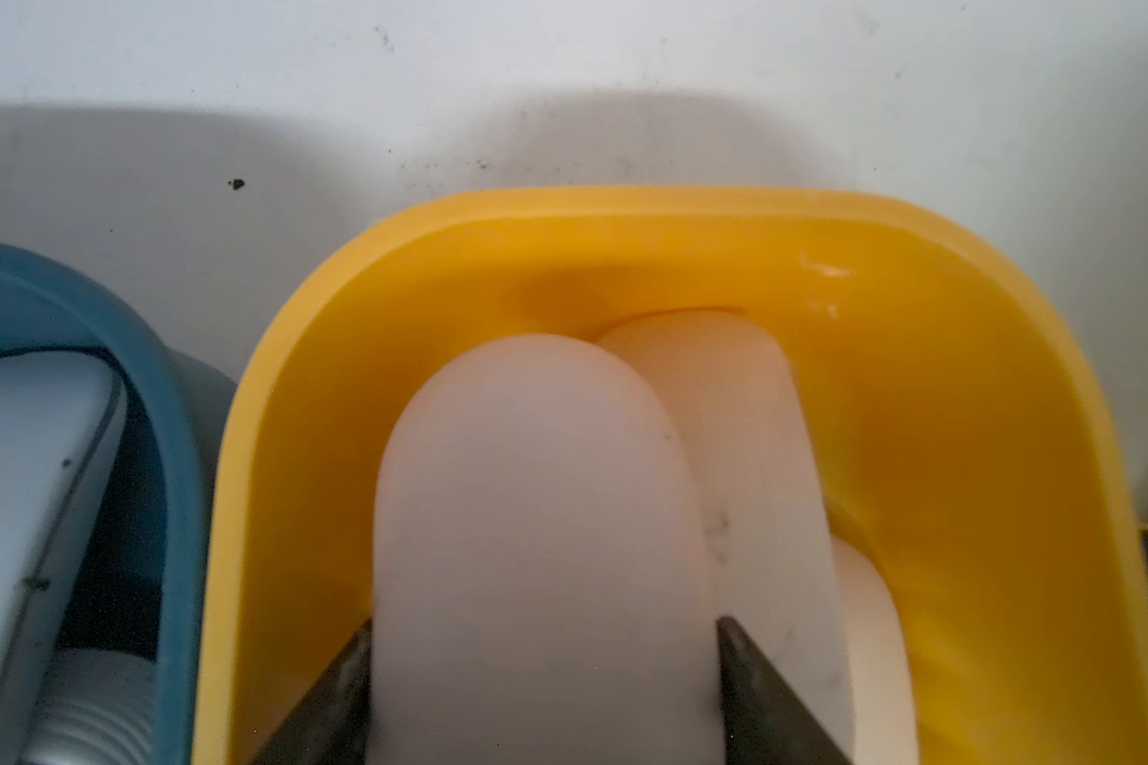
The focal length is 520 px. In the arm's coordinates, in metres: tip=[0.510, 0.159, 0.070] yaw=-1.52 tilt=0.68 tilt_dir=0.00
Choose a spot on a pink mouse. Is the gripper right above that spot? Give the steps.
Pink mouse: at (535, 501)
Going straight down, the gripper lands at: (553, 645)
Offset right in the picture ≈ -0.004 m
Offset up in the picture ≈ 0.025 m
Picture right, in the arm's axes = (cos(yaw), sin(yaw)) = (cos(-1.52), sin(-1.52)) = (0.051, -0.999)
Picture up, in the arm's axes = (-sin(yaw), cos(yaw)) = (0.999, 0.051)
Move = offset right · picture right + offset up · picture up = -0.004 · (0.051, -0.999) + 0.025 · (0.999, 0.051) = (0.025, 0.005) m
Goal = tip + move = (0.510, 0.159) + (0.025, 0.005) = (0.535, 0.164) m
Length of the move = √(0.025² + 0.005²) = 0.025 m
Lined up (within 0.02 m)? 0.025 ≥ 0.02, so no
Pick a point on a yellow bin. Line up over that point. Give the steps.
Yellow bin: at (1014, 373)
Going straight down, the gripper lands at: (553, 645)
Offset right in the picture ≈ 0.097 m
Offset up in the picture ≈ 0.048 m
Picture right, in the arm's axes = (cos(yaw), sin(yaw)) = (cos(-1.52), sin(-1.52)) = (0.051, -0.999)
Picture up, in the arm's axes = (-sin(yaw), cos(yaw)) = (0.999, 0.051)
Move = offset right · picture right + offset up · picture up = 0.097 · (0.051, -0.999) + 0.048 · (0.999, 0.051) = (0.053, -0.094) m
Goal = tip + move = (0.510, 0.159) + (0.053, -0.094) = (0.563, 0.065) m
Length of the move = √(0.053² + (-0.094)²) = 0.108 m
Lined up before moving (within 0.02 m)? 0.108 ≥ 0.02, so no
